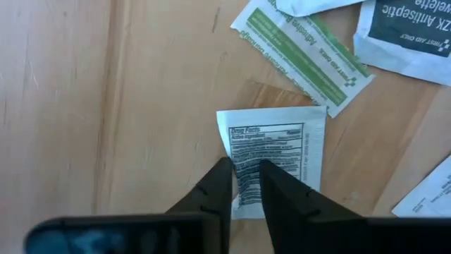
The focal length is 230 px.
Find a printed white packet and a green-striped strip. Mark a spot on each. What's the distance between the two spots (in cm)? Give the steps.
Printed white packet: at (275, 155), depth ≈ 10.9 cm
Green-striped strip: at (303, 53), depth ≈ 9.5 cm
Difference in the image plane ≈ 4.5 cm
Depth difference = 10.9 − 9.5 = 1.4 cm
Straight-line distance = √(difference in the image plane² + depth difference²) = √(4.5² + 1.4²) = 4.7 cm
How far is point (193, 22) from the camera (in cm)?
9.2
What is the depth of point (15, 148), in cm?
10.8
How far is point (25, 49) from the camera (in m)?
0.094
